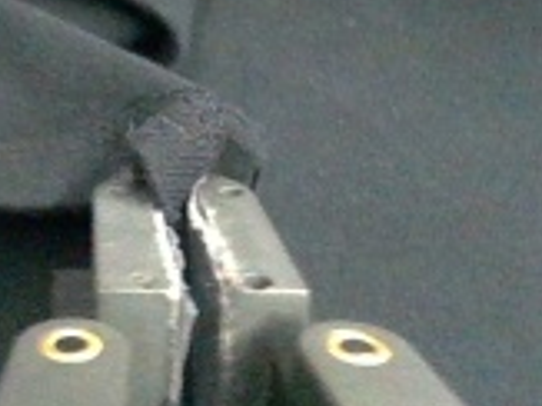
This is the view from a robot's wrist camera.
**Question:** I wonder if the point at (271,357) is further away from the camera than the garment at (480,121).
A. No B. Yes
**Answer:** A.

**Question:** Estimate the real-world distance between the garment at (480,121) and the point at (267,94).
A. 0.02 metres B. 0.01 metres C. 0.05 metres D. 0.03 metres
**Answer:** C.

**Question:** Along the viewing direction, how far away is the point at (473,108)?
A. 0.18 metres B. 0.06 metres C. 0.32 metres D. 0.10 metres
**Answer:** A.

